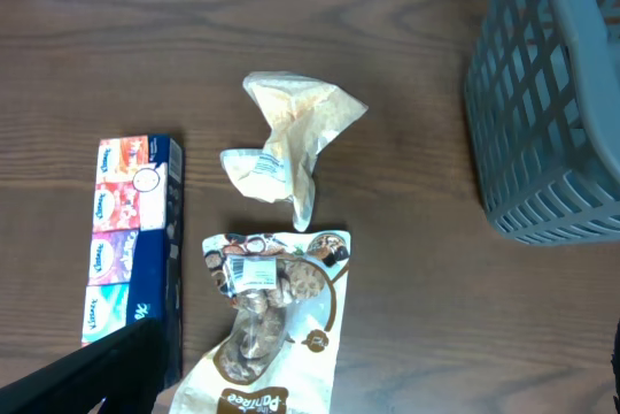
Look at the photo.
Q: With respect to the TCP, which is closer, the brown-and-white cookie bag at <278, 334> or the tissue multipack at <133, 240>?
A: the brown-and-white cookie bag
Q: How far in front of the end effector tip, along its axis, is the crumpled beige packet at <294, 127>? Give it in millimetres.
A: roughly 336 mm
Q: L/R offset to the crumpled beige packet at <294, 127> from the tips? Give it in millimetres.
A: left by 52 mm
